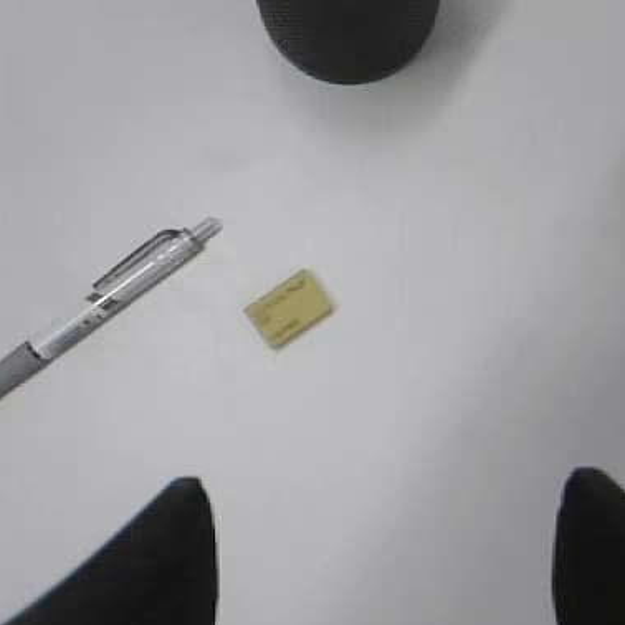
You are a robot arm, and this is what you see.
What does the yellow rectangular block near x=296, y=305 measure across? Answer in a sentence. I'd say 2.2 cm.
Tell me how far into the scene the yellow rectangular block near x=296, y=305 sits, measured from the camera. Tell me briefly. Close to 34.5 cm.
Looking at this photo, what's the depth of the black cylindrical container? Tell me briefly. Estimated at 31.3 cm.
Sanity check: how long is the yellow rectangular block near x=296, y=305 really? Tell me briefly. Maybe 3.2 cm.
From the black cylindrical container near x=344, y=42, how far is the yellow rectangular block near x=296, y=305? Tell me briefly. Straight line: 10.6 cm.
